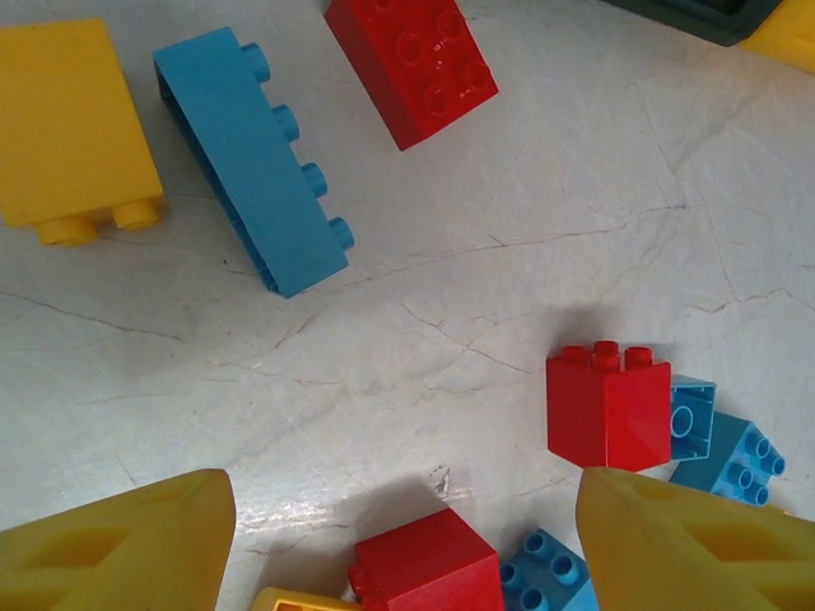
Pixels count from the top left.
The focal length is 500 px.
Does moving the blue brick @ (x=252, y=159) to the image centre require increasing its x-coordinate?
yes
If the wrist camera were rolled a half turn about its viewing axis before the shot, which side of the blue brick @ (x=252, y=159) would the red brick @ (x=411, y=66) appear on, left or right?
left
